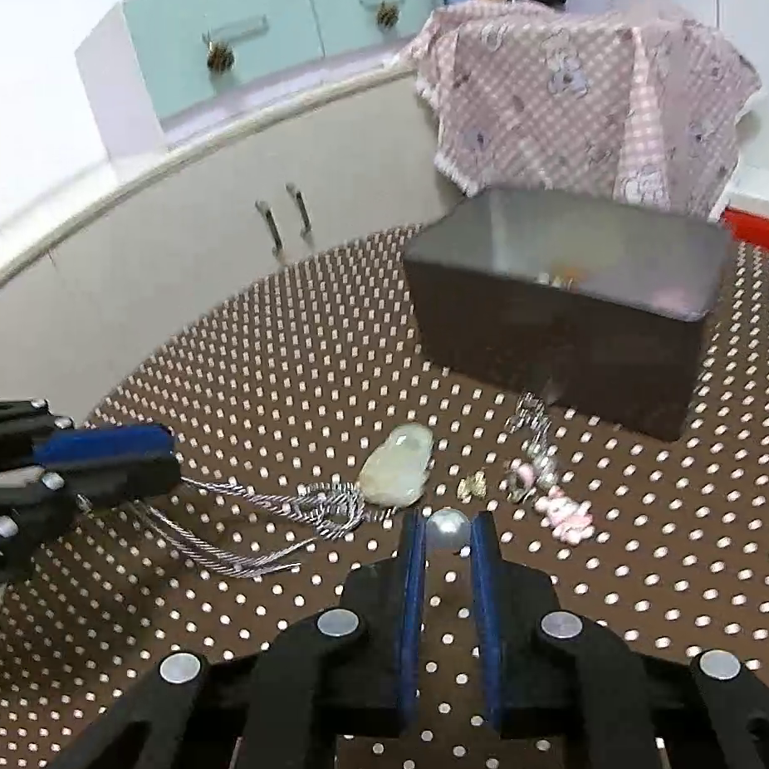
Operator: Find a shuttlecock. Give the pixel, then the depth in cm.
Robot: no shuttlecock visible
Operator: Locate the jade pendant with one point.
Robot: <399, 466>
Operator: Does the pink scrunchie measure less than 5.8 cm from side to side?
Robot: not in frame
